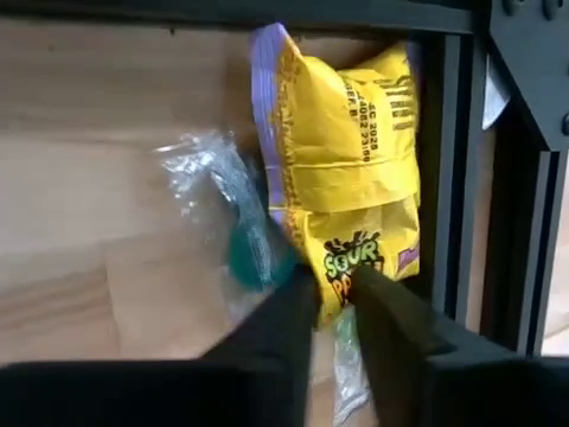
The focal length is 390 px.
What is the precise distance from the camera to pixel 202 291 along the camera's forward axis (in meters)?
0.118

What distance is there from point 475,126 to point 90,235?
0.123 metres

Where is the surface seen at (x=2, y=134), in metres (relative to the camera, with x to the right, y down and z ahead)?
(-0.064, -0.018, 0.089)

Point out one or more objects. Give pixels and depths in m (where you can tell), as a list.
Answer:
- yellow packet (347,178): 0.097 m
- clear wrapper (225,214)

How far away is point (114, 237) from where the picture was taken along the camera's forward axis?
104 millimetres

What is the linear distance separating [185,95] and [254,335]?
6.8 centimetres

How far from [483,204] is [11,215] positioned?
0.162 meters

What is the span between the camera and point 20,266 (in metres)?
0.097

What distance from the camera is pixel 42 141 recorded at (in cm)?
9.3

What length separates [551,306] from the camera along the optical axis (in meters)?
0.198

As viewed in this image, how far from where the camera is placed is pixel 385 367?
0.245 ft

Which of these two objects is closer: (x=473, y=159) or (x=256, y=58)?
(x=256, y=58)

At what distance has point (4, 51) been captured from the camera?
0.086m

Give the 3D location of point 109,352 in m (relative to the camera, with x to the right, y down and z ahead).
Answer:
(-0.049, 0.039, 0.110)

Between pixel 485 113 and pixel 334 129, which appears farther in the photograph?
pixel 485 113

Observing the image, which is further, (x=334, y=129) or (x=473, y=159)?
(x=473, y=159)

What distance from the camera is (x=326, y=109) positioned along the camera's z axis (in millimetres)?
94

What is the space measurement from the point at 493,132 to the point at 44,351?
0.167 metres
